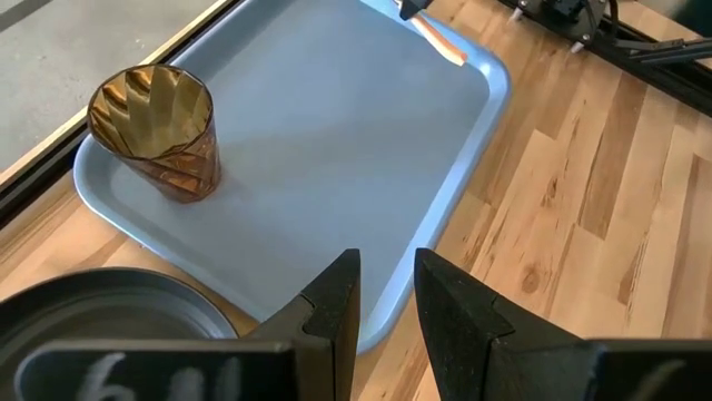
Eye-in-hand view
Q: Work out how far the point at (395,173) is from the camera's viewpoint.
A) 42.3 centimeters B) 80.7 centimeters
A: A
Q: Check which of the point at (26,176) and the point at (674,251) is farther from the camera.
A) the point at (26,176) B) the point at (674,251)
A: B
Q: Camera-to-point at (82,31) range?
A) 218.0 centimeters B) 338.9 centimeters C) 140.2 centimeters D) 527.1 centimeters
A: C
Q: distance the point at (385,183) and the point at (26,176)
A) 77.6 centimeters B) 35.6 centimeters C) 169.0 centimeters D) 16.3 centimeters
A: B
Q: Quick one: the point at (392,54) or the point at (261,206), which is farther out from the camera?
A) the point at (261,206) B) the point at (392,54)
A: B
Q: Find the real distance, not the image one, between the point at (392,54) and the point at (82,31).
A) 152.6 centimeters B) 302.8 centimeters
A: A
